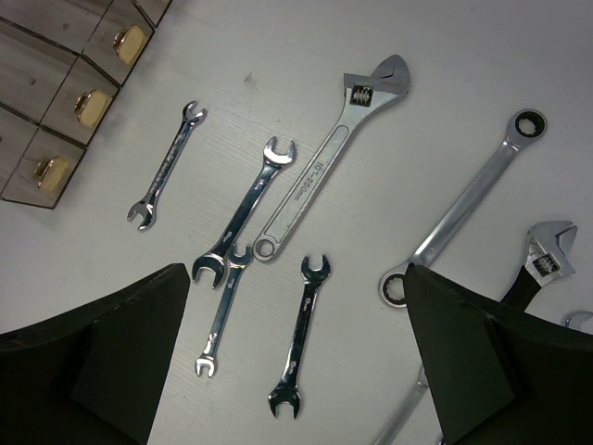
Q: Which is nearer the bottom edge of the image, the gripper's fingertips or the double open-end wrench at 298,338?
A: The double open-end wrench at 298,338
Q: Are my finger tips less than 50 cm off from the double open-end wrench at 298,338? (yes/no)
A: Yes
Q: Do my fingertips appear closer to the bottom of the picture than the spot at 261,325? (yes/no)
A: No
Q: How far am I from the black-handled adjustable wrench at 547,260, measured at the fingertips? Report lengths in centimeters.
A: 28 cm
